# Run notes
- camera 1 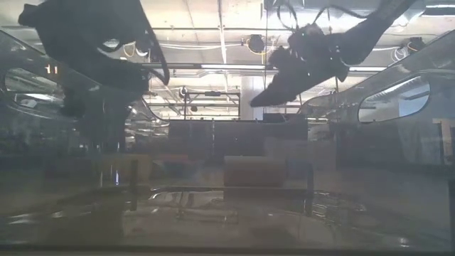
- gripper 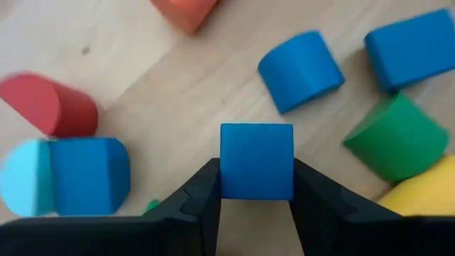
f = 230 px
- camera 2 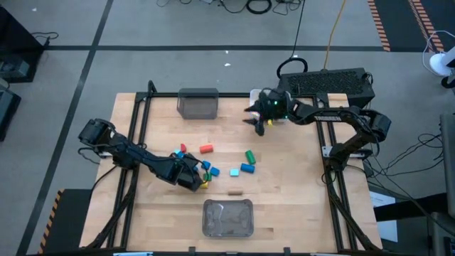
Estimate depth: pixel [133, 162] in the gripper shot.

Measured from the camera, pixel [133, 162] in the gripper shot is 0.132 m away.

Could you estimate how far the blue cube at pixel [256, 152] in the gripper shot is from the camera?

The camera is separated from the blue cube at pixel [256, 152] in the gripper shot by 0.092 m.

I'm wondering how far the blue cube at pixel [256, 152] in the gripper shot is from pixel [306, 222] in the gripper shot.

The actual distance between pixel [306, 222] in the gripper shot and the blue cube at pixel [256, 152] in the gripper shot is close to 0.031 m.

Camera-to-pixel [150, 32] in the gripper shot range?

From the lens, pixel [150, 32] in the gripper shot is about 0.139 m away.

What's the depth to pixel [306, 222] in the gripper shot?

The image puts pixel [306, 222] in the gripper shot at a depth of 0.077 m.

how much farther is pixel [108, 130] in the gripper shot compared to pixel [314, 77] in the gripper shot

Along the depth axis, pixel [108, 130] in the gripper shot lies beyond pixel [314, 77] in the gripper shot by 0.024 m.

